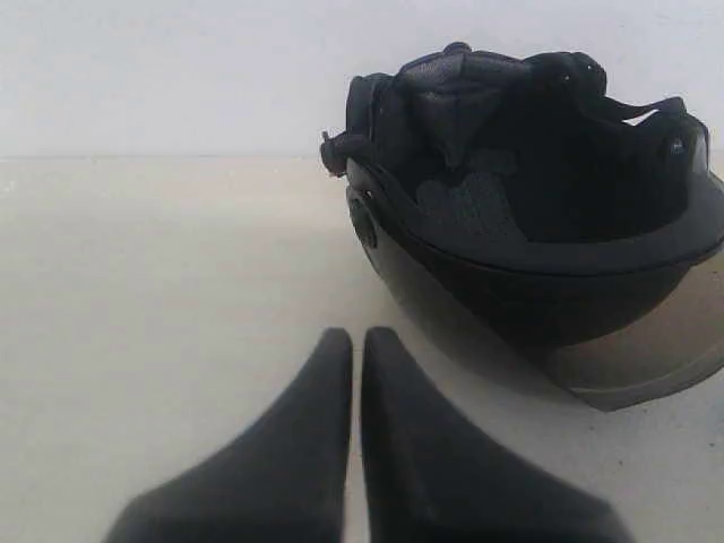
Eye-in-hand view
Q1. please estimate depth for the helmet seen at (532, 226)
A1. It's roughly 457 millimeters from the lens.

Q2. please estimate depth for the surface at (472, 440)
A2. It's roughly 74 millimeters from the lens.

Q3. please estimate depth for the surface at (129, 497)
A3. It's roughly 304 millimeters from the lens.

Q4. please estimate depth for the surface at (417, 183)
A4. It's roughly 478 millimeters from the lens.

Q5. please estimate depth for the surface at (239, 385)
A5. It's roughly 370 millimeters from the lens.

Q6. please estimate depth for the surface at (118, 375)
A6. It's roughly 380 millimeters from the lens.

